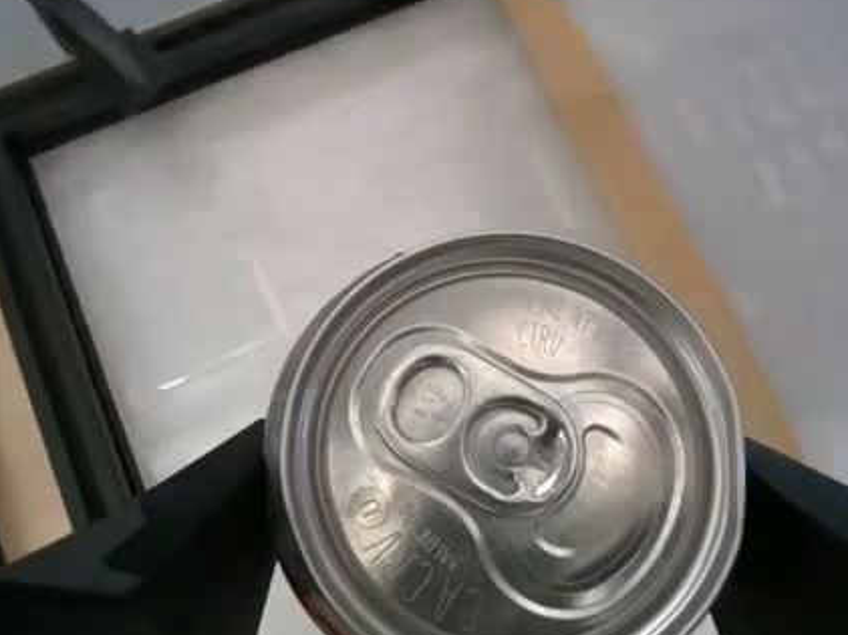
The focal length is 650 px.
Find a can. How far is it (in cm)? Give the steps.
Location: (506, 454)
Endpoints: (268, 463), (742, 463)
Span in pixels = 742 - 268 = 474 px
True span ≈ 6.1 cm
Distance from the camera = focal length * true span / span in pixels = 650 * 6.1 / 474 = 8.4 cm
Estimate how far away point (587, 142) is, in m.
0.256
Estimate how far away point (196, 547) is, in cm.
7.2
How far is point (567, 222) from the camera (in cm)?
25.4
